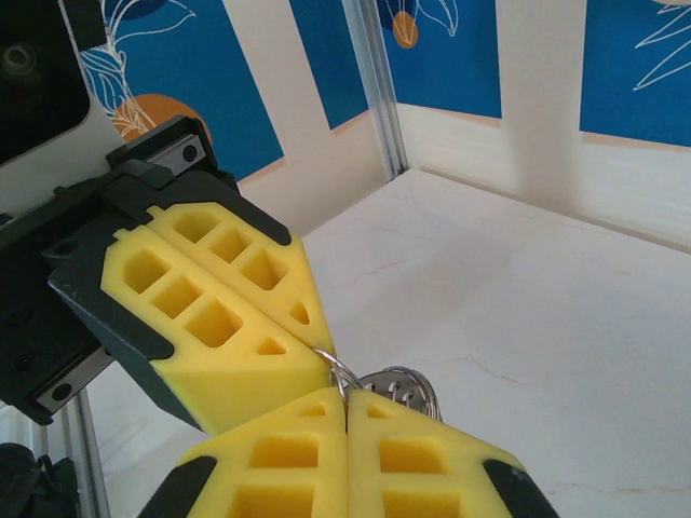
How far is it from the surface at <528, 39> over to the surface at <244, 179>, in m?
Measured point to point, the surface at <528, 39> and the surface at <244, 179> are 0.488 m apart.
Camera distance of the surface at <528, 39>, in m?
From the lens, the surface at <528, 39> is about 0.551 m away.
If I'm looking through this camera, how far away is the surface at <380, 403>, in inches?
Seen from the camera, the surface at <380, 403> lies at a depth of 3.3 in.
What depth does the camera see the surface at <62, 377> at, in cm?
In this image, the depth of the surface at <62, 377> is roughly 13.5 cm.
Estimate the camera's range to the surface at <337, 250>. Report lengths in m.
The surface at <337, 250> is at a depth of 0.728 m.
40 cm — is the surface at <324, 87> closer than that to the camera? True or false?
False.
